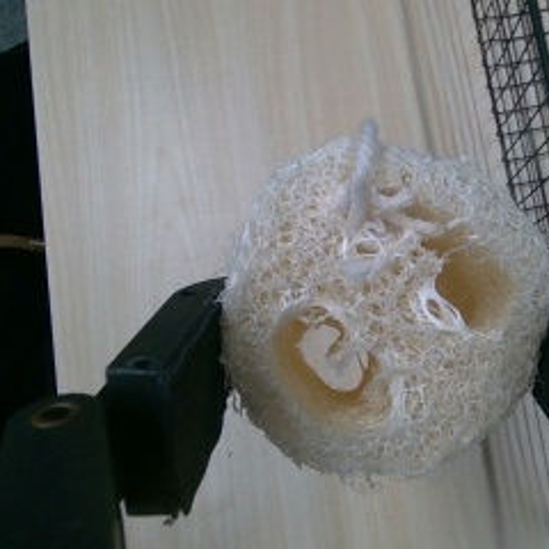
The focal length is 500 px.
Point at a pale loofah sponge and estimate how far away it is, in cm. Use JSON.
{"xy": [390, 291], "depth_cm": 7.3}
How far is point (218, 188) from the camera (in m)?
0.26
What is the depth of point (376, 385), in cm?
7.6
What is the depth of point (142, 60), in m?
0.28
